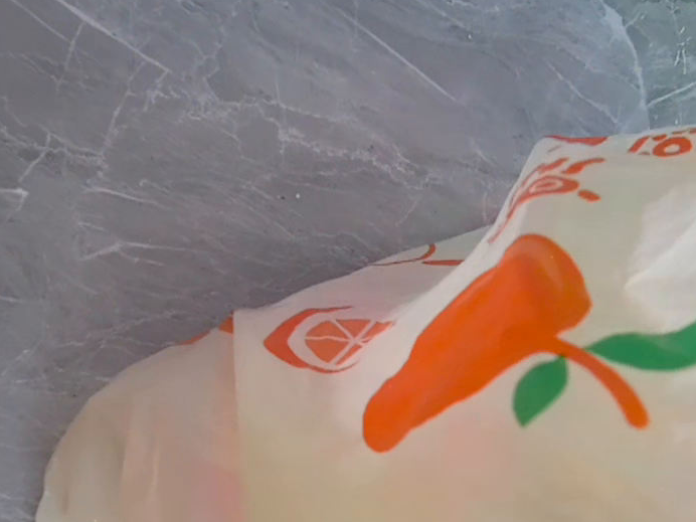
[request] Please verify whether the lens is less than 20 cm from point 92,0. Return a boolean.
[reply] false
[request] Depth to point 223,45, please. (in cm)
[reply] Around 30.0 cm.
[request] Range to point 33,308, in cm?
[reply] It's about 25.8 cm away.
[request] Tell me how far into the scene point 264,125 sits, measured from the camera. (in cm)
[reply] 29.8 cm from the camera.
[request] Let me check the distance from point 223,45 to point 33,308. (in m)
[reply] Around 0.122 m.
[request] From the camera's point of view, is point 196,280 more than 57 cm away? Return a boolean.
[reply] false
